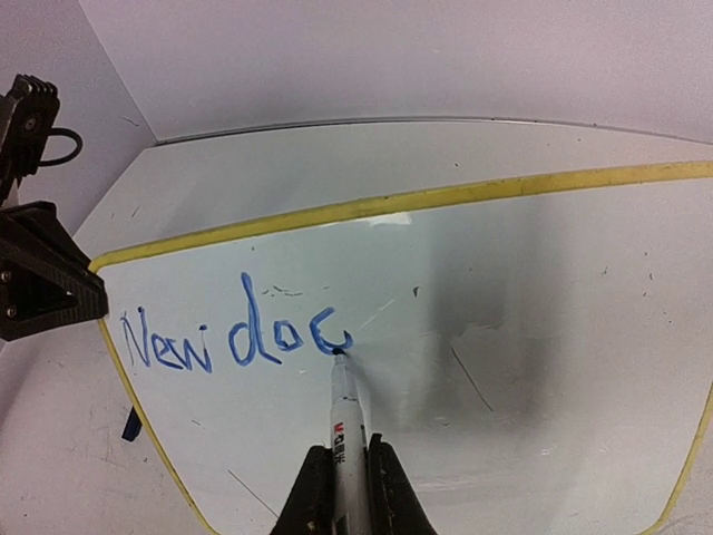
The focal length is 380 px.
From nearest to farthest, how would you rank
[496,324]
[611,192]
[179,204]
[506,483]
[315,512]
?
[315,512] → [611,192] → [496,324] → [506,483] → [179,204]

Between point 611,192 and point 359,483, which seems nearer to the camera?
point 359,483

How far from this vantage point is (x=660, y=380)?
11.9 centimetres

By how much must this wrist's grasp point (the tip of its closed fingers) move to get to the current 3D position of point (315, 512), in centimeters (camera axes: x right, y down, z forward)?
(-0.8, -0.7, -3.2)

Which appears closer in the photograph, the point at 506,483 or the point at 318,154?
the point at 506,483

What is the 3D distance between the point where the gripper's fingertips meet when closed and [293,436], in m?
0.078

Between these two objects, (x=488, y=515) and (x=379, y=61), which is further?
(x=379, y=61)

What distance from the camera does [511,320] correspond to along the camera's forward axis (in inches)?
4.90

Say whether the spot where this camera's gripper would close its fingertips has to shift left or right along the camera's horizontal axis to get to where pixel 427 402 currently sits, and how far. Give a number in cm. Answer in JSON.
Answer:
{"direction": "right", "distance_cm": 2.8}

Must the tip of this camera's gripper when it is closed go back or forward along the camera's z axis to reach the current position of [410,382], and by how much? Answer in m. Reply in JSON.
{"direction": "forward", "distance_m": 0.047}

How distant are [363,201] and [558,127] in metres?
0.450

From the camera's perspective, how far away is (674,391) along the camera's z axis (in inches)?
4.67

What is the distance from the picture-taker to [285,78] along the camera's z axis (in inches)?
22.44

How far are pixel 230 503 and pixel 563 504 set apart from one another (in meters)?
0.185

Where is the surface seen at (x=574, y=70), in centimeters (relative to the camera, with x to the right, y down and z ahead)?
(30.1, -26.7, 40.5)

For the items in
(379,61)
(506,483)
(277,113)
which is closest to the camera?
(506,483)

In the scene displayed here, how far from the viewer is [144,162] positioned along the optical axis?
69.3 cm

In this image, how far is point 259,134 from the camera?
2.014ft

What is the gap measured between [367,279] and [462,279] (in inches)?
1.27

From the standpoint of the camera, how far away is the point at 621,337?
117 millimetres

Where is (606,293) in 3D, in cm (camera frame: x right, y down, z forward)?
(9.0, 0.8, 11.4)

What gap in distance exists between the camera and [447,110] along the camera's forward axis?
1.740 ft

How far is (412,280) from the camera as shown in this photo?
12.7 cm

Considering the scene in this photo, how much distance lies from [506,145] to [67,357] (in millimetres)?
623

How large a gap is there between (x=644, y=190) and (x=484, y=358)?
0.271 feet

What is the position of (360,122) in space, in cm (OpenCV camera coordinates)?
(1.9, -23.7, 57.9)

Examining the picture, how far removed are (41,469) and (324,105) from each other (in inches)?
25.83
